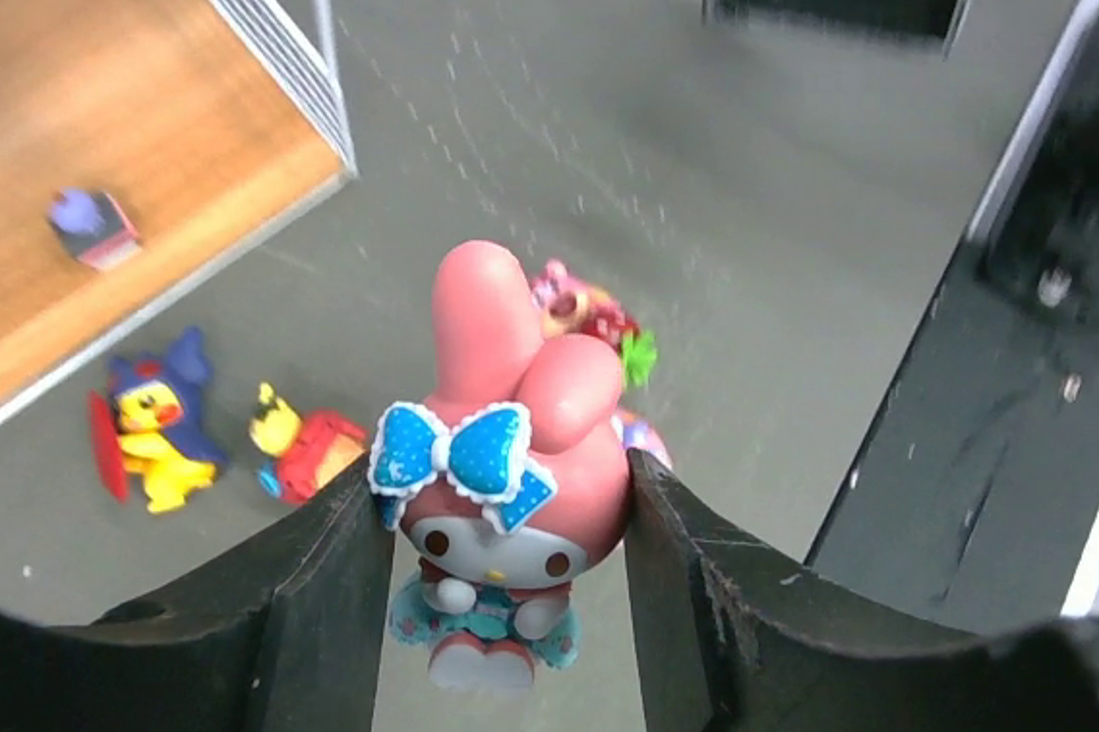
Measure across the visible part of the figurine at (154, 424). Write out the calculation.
True size ≈ 6.3 cm
Opposite edges: (144, 354), (168, 509)
Size in pixels = √((168 - 144)² + (509 - 354)²) = 157 px
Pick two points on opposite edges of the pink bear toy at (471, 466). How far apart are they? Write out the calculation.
True size ≈ 4.4 cm
Opposite edges: (378, 430), (623, 525)
Size in pixels = √((623 - 378)² + (525 - 430)²) = 263 px
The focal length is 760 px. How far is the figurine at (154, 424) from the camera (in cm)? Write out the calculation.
Distance from the camera = focal length × true size / size in pixels = 760 × 6.3 / 157 = 30.5 cm
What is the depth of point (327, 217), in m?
0.358
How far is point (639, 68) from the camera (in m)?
0.397
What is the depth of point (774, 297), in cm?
37.8
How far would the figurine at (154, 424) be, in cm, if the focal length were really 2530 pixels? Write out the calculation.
Distance from the camera = focal length × true size / size in pixels = 2530 × 6.3 / 157 = 101.5 cm
